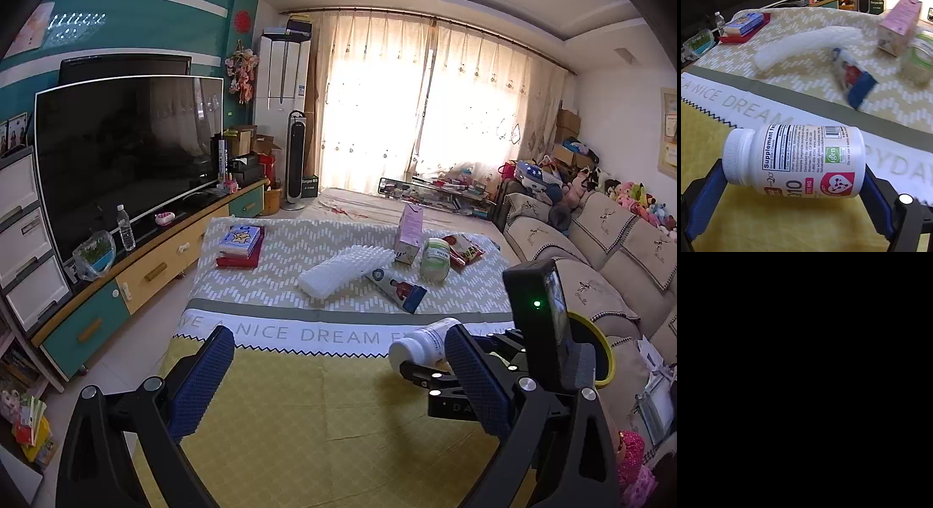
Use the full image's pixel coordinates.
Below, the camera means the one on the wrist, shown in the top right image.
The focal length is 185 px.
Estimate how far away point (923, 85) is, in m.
0.192
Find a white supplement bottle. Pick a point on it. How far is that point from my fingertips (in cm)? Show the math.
Where the fingertips would meet: at (791, 164), depth ≈ 12.9 cm
White supplement bottle: at (795, 160), depth ≈ 9.6 cm
Ahead = object depth - fingertip depth = 9.6 - 12.9 = -3.3 cm
Right of the fingertips ≈ 0.1 cm
Down from the fingertips ≈ -1.1 cm
Total distance = sqrt(ahead^2 + right^2 + down^2) = sqrt((-3.3)^2 + 0.1^2 + (-1.1)^2) = 3.5 cm
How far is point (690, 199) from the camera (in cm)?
7.5
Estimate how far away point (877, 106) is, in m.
0.185
